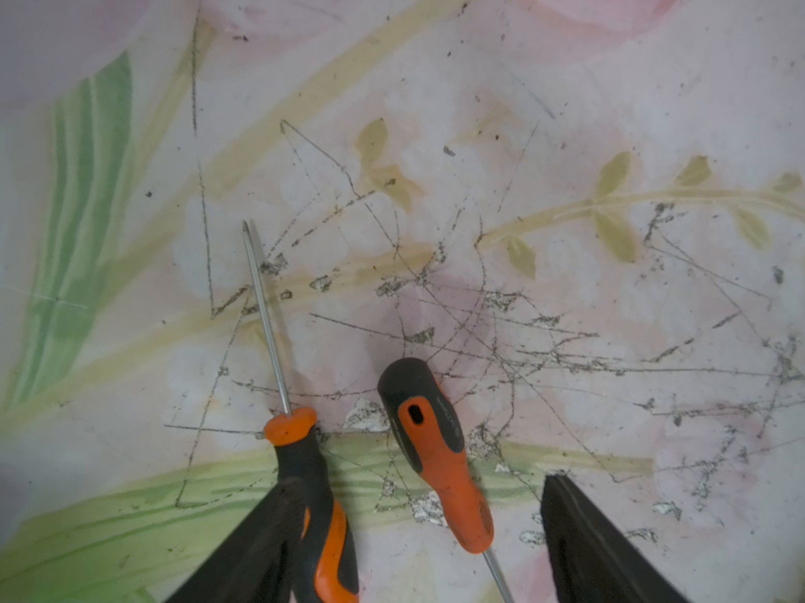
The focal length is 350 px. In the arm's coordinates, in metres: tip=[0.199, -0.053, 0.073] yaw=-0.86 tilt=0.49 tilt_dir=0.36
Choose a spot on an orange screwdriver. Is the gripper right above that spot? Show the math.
Orange screwdriver: pixel (435, 455)
Spot straight below the gripper: (405, 443)
Gap right in the image ≈ 0.012 m
Gap up in the image ≈ -0.005 m
Image right, in the arm's axes = (cos(yaw), sin(yaw)) = (cos(-0.86), sin(-0.86)) = (0.652, -0.758)
Image up, in the arm's axes = (-sin(yaw), cos(yaw)) = (0.758, 0.652)
Move = gap right × image right + gap up × image up = 0.012 × (0.652, -0.758) + (-0.005) × (0.758, 0.652) = (0.004, -0.012) m
Goal = tip + move = (0.199, -0.053) + (0.004, -0.012) = (0.203, -0.065) m
Length of the move = √(0.004² + (-0.012)²) = 0.013 m
Lined up (within 0.02 m)? 0.013 < 0.02, so yes
